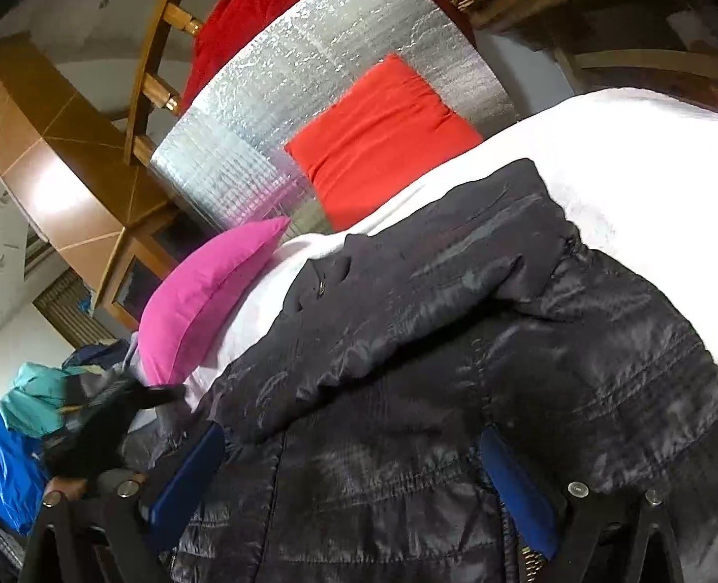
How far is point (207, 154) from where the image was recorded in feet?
2.72

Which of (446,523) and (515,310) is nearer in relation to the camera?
(446,523)

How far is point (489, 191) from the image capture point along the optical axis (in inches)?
9.89

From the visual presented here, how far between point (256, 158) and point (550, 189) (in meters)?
0.83

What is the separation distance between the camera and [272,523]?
0.535ft

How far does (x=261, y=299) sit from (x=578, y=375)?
51.0cm

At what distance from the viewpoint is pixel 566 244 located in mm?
144

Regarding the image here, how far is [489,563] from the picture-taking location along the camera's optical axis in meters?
0.08

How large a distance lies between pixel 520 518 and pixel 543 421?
54mm

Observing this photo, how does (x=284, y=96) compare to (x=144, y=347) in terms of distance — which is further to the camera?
(x=284, y=96)

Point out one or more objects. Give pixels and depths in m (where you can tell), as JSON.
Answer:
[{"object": "white bed", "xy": [650, 175]}, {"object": "silver foil sheet", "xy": [293, 90], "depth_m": 0.725}, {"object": "pink pillow", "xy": [203, 298], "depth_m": 0.487}, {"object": "black quilted jacket", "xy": [472, 379], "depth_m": 0.149}, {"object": "red pillow", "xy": [380, 135], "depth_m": 0.650}]

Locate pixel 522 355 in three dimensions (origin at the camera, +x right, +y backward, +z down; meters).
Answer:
(0.081, -0.137, 0.030)

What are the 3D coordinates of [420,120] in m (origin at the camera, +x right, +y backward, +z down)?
(0.136, -0.605, -0.378)

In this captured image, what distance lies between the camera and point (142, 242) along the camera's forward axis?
30.75 inches

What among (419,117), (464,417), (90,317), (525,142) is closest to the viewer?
(464,417)

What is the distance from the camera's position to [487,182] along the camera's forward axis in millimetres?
262

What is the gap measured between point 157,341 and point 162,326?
0.03m

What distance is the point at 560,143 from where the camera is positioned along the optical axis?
11.70 inches
